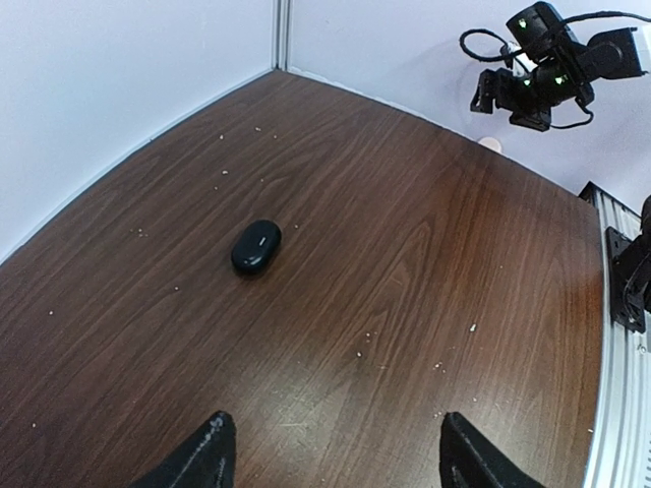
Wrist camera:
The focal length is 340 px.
Estimate the camera's range to the point at x=610, y=130. Round it. Approx. 45 cm.
Work out how far the point at x=118, y=239 is from the point at x=328, y=441. Round it. Approx. 32 cm.
What's the distance from my viewpoint to the point at x=309, y=423? Round it. Approx. 26 cm.
